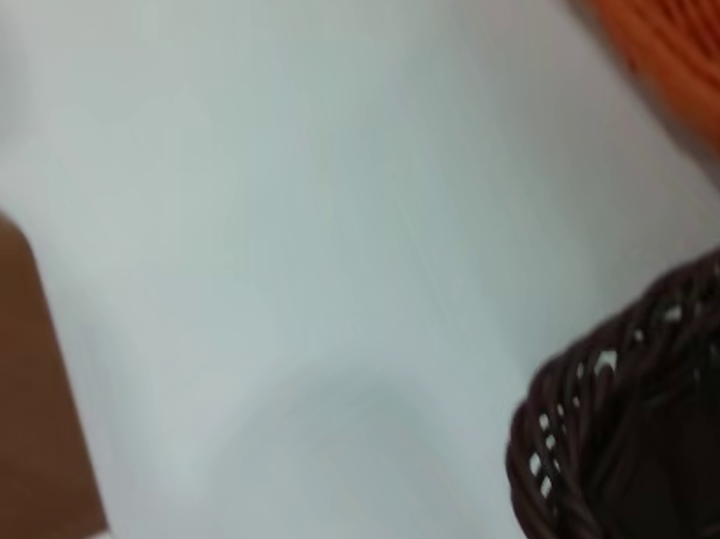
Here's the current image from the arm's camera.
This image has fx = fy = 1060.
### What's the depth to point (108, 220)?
40.4 cm

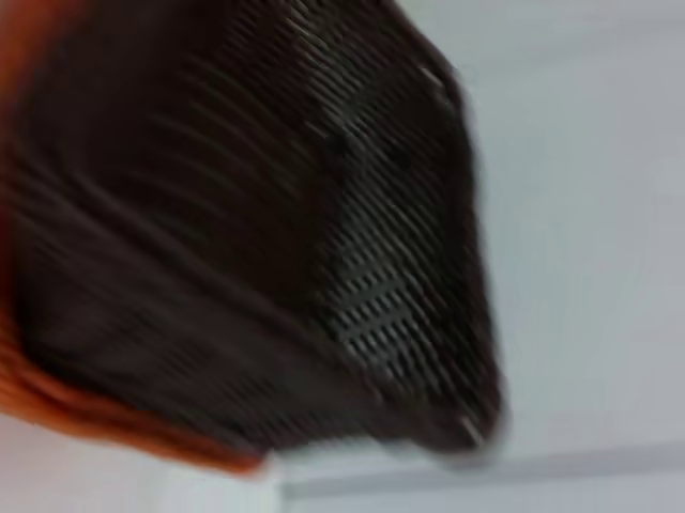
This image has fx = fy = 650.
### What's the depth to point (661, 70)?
60.6 cm

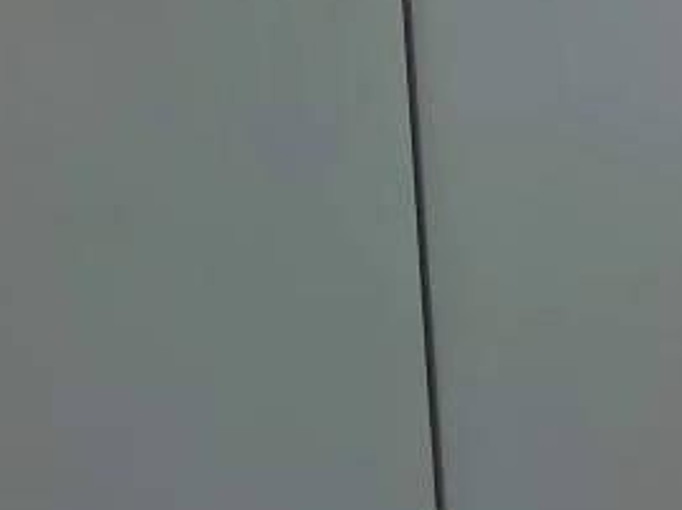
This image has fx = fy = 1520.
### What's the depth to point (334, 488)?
48.7 cm

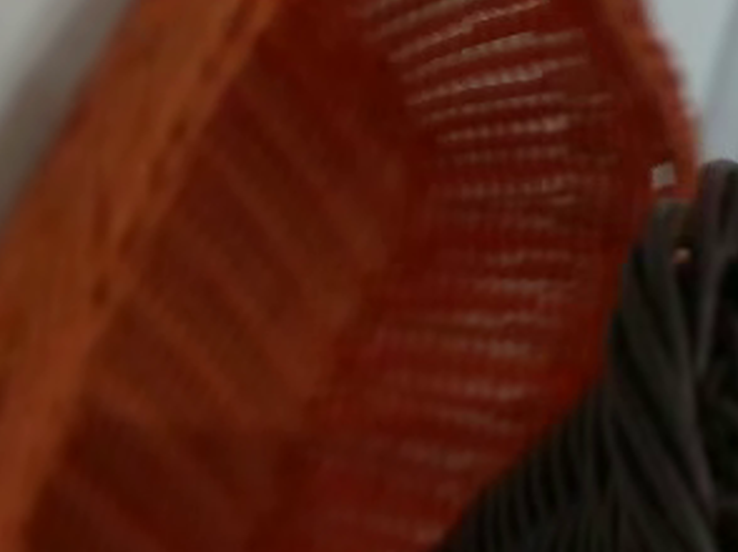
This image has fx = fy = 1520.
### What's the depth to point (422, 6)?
46.9 cm

